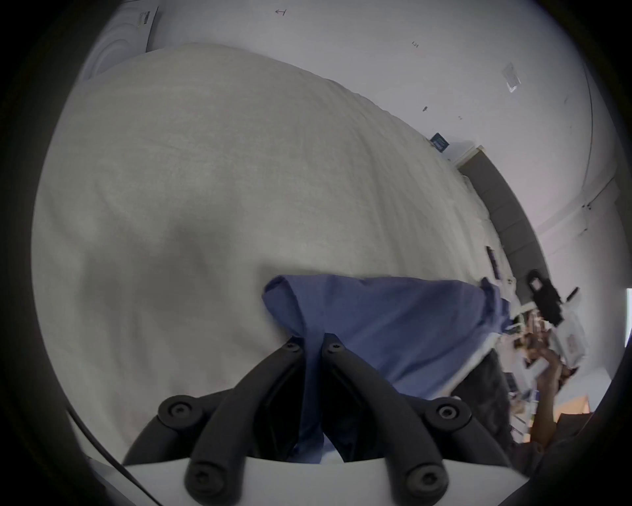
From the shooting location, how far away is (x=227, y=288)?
0.367 feet

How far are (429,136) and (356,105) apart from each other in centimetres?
90.4

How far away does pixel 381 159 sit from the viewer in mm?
319

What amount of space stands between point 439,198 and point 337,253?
1.413 feet

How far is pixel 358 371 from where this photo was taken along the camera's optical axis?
68mm

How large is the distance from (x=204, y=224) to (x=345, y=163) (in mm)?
204

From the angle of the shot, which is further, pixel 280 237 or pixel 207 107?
pixel 207 107

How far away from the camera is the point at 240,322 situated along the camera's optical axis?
0.107m

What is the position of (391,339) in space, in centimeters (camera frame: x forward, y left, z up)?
(16.0, -7.3, -8.4)

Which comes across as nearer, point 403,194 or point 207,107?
point 207,107

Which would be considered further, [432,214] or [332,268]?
[432,214]

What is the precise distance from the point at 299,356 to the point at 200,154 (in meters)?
0.184

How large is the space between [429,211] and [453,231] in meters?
0.119

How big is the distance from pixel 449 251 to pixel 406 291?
0.745 feet

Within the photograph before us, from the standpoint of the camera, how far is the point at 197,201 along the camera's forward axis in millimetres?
123

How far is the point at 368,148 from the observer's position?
31.1 cm

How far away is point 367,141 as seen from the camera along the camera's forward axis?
1.075ft

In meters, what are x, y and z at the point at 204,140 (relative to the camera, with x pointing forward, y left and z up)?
(0.147, 0.114, 0.116)

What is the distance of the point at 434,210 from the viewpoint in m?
0.360

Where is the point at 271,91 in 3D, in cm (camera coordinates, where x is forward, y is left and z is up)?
(25.8, 8.4, 30.4)

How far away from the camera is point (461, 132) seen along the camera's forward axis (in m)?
0.907

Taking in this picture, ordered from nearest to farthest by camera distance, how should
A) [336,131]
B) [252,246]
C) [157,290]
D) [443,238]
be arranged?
1. [157,290]
2. [252,246]
3. [336,131]
4. [443,238]

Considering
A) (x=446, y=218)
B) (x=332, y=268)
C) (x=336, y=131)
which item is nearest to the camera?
(x=332, y=268)
